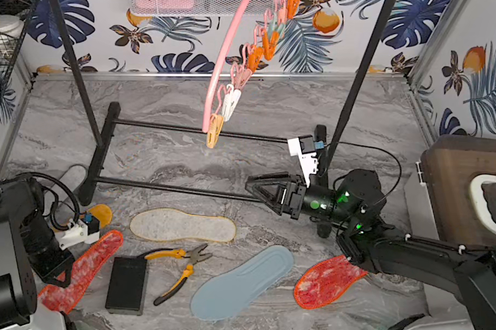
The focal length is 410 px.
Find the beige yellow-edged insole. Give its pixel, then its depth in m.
(156, 225), 0.930 m
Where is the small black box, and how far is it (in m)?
(125, 294), 0.808 m
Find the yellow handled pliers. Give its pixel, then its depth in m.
(196, 254), 0.884 m
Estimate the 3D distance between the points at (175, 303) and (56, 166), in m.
0.461
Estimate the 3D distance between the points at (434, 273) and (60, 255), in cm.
62.5
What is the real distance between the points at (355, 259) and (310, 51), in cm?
70.7
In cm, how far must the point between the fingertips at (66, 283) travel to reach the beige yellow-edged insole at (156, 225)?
22.1
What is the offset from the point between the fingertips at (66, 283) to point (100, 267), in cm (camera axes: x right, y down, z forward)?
6.3, -2.3, 3.3
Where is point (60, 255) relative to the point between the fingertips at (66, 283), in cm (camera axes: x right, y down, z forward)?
1.1, -8.0, -6.4
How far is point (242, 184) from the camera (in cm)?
101.1
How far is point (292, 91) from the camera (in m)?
1.211
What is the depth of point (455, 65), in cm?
108.6
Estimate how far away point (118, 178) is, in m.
1.027
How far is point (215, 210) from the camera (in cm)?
96.4
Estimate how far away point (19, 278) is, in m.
0.468
